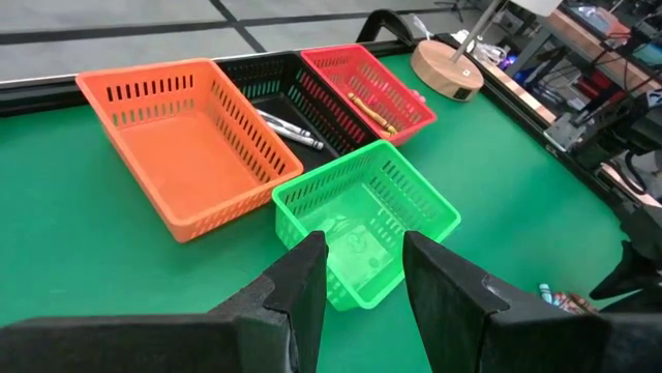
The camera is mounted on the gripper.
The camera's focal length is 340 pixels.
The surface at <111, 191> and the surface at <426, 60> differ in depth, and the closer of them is the surface at <111, 191>.
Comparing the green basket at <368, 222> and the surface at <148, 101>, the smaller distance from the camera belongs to the surface at <148, 101>.
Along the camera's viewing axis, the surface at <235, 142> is 32 centimetres out.
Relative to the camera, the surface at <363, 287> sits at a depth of 30 centimetres.
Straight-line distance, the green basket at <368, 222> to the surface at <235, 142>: 15 centimetres.
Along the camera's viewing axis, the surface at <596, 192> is 58 centimetres out.
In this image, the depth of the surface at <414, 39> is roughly 63 centimetres.
